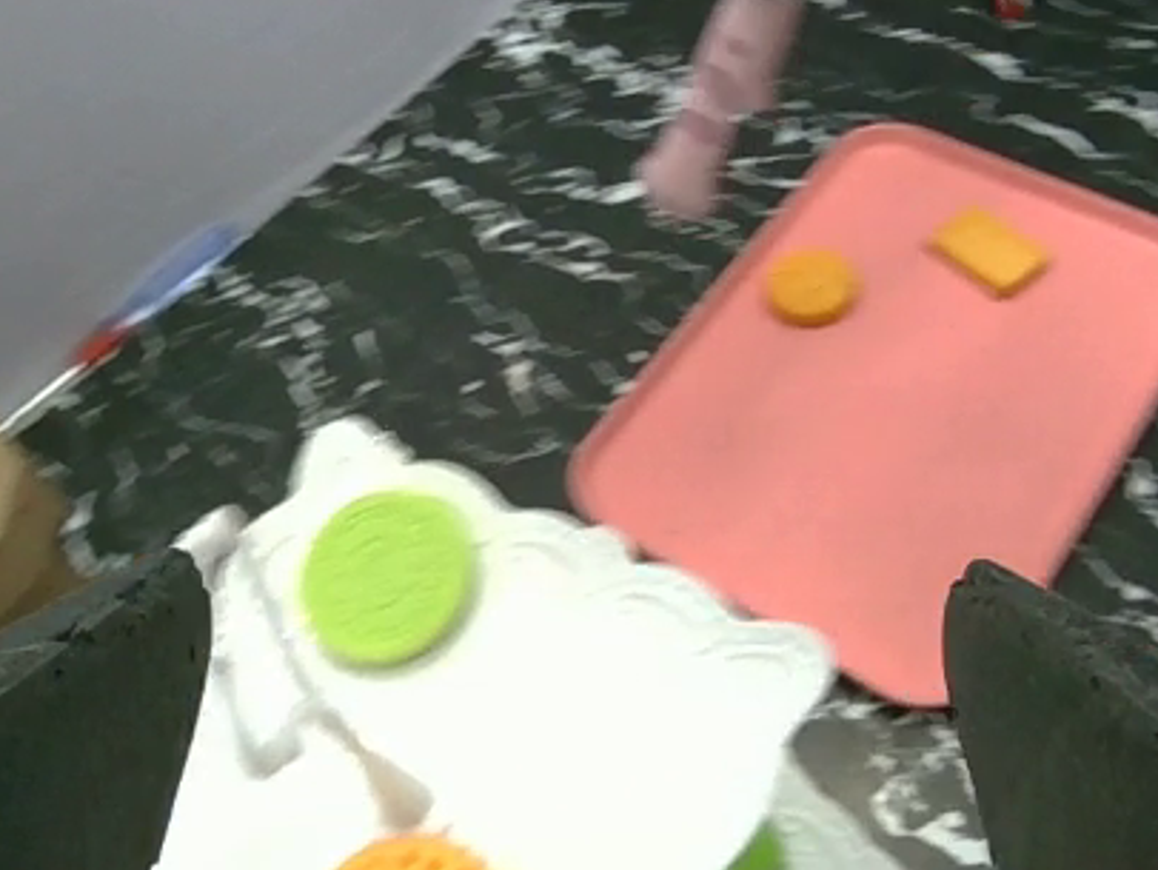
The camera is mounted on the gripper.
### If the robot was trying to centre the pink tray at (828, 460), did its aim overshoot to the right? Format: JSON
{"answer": "no"}

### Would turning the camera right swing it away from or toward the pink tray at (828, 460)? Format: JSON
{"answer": "toward"}

